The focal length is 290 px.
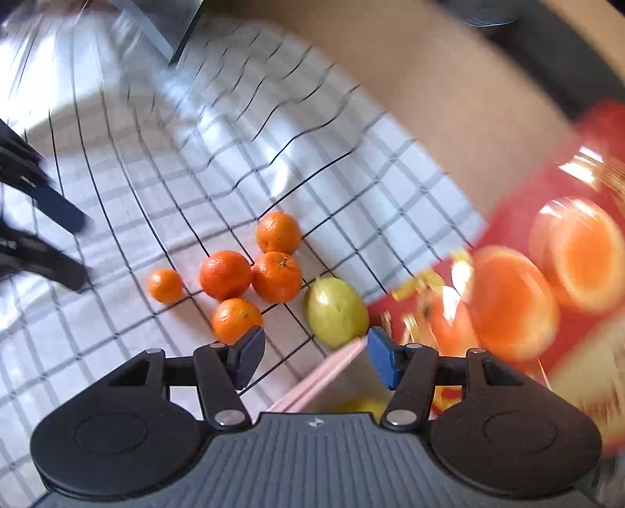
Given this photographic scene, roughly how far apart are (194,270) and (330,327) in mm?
138

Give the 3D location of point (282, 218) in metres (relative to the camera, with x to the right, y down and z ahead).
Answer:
(-0.033, -0.043, 0.289)

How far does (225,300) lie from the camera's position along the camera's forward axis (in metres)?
0.23

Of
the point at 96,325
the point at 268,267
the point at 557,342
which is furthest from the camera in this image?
the point at 268,267

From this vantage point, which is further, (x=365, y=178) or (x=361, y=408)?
(x=365, y=178)

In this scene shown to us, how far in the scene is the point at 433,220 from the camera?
0.30m

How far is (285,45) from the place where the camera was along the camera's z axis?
319mm

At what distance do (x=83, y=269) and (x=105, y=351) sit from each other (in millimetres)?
77

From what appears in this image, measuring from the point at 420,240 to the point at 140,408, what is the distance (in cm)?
31.2

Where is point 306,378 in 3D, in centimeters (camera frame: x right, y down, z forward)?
(-0.8, 10.3, 24.5)

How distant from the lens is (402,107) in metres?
0.27

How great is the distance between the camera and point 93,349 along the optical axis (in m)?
0.17

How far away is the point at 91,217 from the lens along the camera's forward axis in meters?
0.22

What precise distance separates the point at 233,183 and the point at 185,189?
57 mm

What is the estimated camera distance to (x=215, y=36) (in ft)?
1.07

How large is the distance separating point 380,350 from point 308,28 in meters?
0.39

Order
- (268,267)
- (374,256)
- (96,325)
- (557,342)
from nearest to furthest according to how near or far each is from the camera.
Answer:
(557,342), (96,325), (268,267), (374,256)

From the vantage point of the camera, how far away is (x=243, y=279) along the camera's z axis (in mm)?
240

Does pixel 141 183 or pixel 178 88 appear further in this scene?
pixel 178 88

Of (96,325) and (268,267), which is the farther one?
(268,267)

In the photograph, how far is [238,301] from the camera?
232 mm

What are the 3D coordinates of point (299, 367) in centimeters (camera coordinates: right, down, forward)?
(-1.6, 9.9, 26.3)

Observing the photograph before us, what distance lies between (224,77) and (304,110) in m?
0.14
